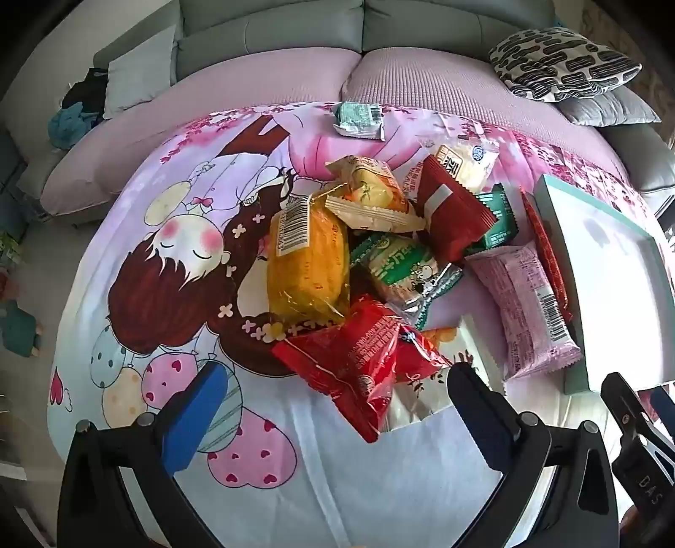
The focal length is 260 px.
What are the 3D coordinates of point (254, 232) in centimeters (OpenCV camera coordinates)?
(-7.4, -5.2, 22.2)

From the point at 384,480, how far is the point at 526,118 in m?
0.587

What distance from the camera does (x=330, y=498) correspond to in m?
0.129

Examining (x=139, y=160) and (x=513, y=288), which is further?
(x=139, y=160)

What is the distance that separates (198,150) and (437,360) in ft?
1.232

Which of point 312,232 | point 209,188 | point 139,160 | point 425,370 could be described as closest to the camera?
point 425,370

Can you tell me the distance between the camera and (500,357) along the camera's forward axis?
16.0cm

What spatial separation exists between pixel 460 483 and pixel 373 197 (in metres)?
0.207

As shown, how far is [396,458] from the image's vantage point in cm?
13.9

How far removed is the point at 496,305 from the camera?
0.177 m

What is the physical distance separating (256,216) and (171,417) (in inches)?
7.87

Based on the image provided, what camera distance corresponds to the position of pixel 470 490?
0.395ft

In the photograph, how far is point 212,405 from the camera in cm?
8.4

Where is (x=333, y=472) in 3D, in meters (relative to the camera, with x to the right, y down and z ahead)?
(-0.002, 0.118, 0.138)

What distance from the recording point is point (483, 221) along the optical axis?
5.31 inches

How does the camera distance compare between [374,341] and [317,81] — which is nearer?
[374,341]

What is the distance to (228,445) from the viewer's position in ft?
0.480

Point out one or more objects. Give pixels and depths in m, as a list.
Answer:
- yellow packet [307,270]: 0.150 m
- pink barcode packet [527,308]: 0.139 m
- cartoon-print cloth [168,261]: 0.211 m
- red crinkled packet [359,371]: 0.109 m
